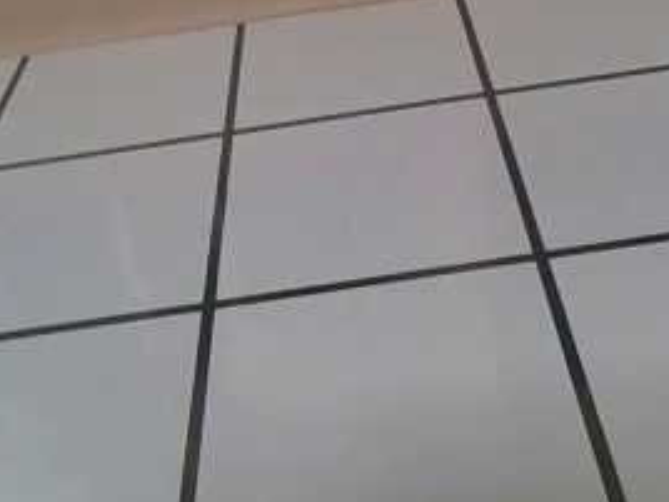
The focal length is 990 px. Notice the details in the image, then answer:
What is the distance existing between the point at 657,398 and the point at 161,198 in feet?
0.614

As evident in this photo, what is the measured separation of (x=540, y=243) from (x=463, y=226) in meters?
0.026

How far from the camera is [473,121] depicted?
0.357m

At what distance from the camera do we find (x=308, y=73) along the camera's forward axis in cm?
40.7

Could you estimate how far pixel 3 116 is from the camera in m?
0.419

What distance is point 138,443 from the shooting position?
259 millimetres

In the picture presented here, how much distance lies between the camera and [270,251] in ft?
1.032

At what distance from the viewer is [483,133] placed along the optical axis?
1.146 feet

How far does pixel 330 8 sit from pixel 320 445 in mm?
300

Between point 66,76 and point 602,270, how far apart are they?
26.4cm

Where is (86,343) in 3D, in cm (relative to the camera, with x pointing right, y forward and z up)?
(-7.2, 29.4, -2.7)

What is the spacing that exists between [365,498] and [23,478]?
89mm

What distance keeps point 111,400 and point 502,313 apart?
11.0 centimetres

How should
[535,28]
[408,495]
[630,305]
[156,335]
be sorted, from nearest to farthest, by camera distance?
[408,495], [630,305], [156,335], [535,28]

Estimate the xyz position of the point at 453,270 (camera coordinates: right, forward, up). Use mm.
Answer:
(36, 293, -6)

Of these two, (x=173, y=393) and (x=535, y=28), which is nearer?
(x=173, y=393)

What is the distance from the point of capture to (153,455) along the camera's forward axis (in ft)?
0.835

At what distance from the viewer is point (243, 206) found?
0.338 meters

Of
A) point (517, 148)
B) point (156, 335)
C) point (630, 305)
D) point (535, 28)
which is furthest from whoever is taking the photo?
point (535, 28)

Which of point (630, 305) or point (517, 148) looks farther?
point (517, 148)

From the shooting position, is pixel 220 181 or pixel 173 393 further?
pixel 220 181

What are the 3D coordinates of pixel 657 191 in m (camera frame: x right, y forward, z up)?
(0.103, 0.306, 0.019)

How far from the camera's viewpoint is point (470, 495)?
8.96 inches
